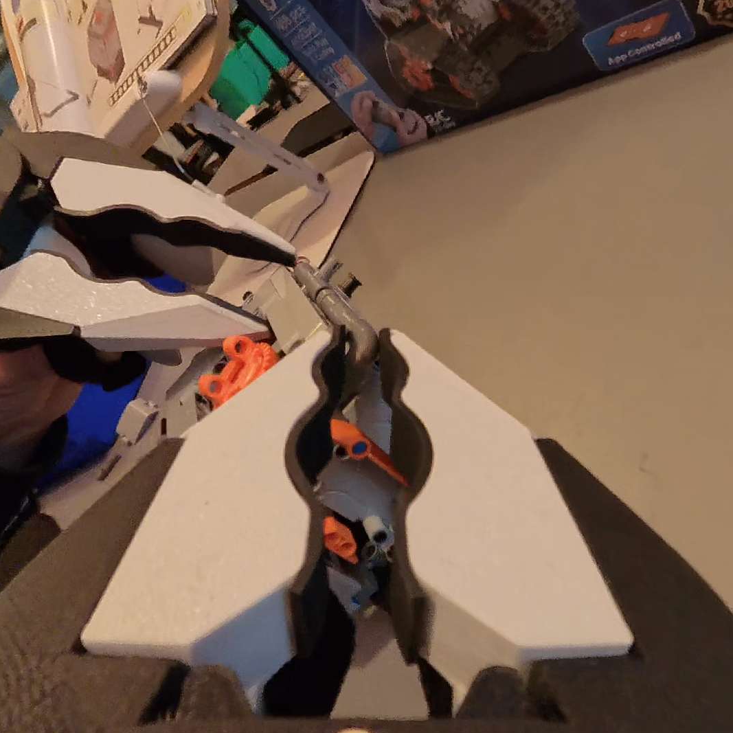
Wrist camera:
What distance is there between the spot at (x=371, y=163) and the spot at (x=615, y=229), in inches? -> 11.9 inches
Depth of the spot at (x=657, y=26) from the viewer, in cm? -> 29.5 centimetres
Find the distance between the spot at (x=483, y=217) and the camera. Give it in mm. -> 341 millimetres
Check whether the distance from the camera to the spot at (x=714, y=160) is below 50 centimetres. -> yes
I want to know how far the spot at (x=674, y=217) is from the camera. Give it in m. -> 0.240 metres
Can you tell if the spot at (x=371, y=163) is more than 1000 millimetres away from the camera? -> no
